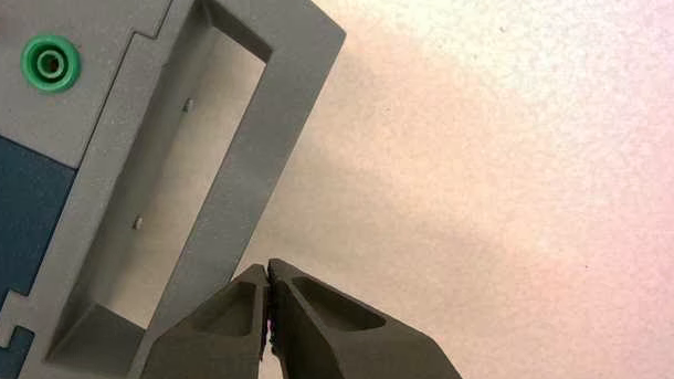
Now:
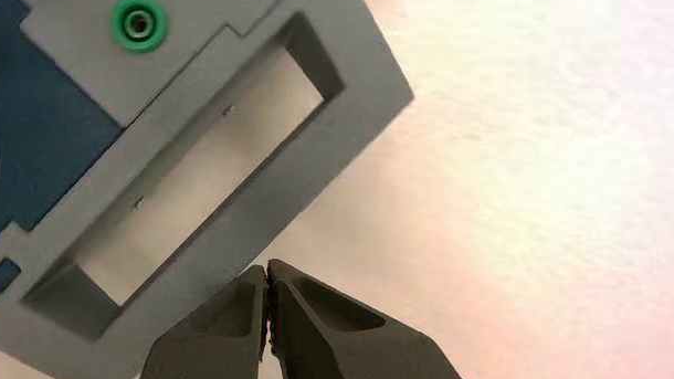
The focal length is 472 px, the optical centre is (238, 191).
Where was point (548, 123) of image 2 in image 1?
out of view
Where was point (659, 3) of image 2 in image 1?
out of view
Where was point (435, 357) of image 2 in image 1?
on the gripper
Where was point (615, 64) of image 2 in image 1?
out of view
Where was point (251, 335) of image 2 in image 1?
on the gripper
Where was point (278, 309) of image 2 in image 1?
on the gripper
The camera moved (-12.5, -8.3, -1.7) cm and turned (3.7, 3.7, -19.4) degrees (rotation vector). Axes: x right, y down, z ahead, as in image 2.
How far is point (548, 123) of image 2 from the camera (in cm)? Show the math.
Match in image 1: out of view, so can't triangulate
Depth ≈ 21.1 cm
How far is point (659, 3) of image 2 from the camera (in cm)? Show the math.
Match in image 1: out of view, so can't triangulate
Depth ≈ 20.7 cm
